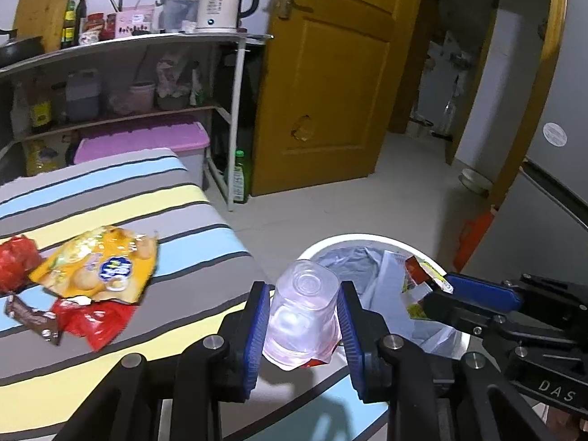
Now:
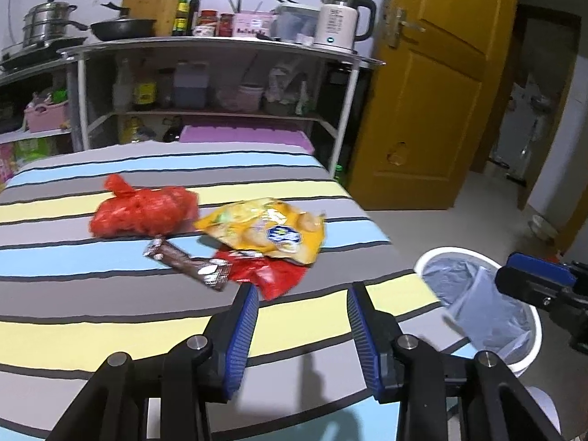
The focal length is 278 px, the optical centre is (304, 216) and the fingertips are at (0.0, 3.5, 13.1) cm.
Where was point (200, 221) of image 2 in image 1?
[37, 269]
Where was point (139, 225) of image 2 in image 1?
out of view
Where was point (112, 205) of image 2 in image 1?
out of view
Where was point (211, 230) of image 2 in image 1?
[45, 279]
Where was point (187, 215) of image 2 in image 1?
[26, 266]
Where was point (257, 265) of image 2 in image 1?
[84, 312]
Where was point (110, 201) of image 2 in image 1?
out of view
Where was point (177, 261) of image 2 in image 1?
[22, 318]
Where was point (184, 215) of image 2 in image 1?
[23, 267]
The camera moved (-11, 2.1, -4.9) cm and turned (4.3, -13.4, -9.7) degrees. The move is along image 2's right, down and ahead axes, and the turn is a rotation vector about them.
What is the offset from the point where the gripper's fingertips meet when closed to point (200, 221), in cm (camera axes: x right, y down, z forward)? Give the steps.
Match in image 1: (37, 269)
Lens distortion: too large to triangulate
Estimated depth ≈ 26.2 cm
Right of the camera ≈ -10.4 cm
Down from the camera ≈ 0.5 cm
From the fingertips = (right, down, depth) - fingertips = (-10.4, 0.5, 26.2) - (0.0, 3.5, 13.1) = (-10.4, -3.0, 13.1) cm
Would the fingertips close on that exact spot? no
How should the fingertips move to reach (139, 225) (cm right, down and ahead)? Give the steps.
Match in image 1: out of view, so can't triangulate
Estimated depth ≈ 24.1 cm
Right of the camera ≈ -16.5 cm
Down from the camera ≈ 0.9 cm
From the fingertips = (right, down, depth) - fingertips = (-16.5, 0.9, 24.1) - (0.0, 3.5, 13.1) = (-16.5, -2.6, 11.0) cm
Would the fingertips close on that exact spot? no
